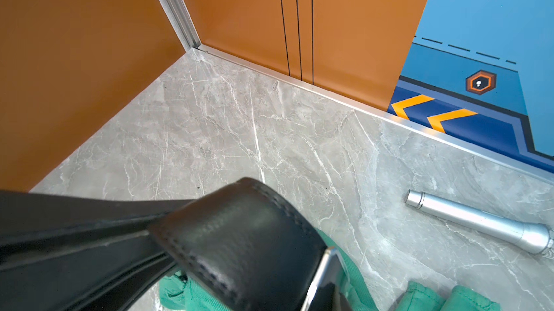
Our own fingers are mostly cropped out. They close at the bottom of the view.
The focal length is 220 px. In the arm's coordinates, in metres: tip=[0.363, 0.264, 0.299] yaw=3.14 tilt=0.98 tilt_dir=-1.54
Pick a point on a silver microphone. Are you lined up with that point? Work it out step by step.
Silver microphone: pixel (538, 239)
Spot straight below the gripper: (307, 305)
Gap right in the image ≈ 0.340 m
Gap up in the image ≈ 0.092 m
Image right, in the arm's axes = (cos(yaw), sin(yaw)) = (cos(3.14), sin(3.14)) = (-1.000, 0.002)
Image up, in the arm's axes = (-sin(yaw), cos(yaw)) = (-0.002, -1.000)
Move = gap right × image right + gap up × image up = 0.340 × (-1.000, 0.002) + 0.092 × (-0.002, -1.000) = (-0.340, -0.091) m
Goal = tip + move = (0.363, 0.264) + (-0.340, -0.091) = (0.023, 0.173) m
Distance to move = √((-0.340)² + (-0.091)²) = 0.352 m
Lined up (within 0.02 m)? 0.352 ≥ 0.02, so no
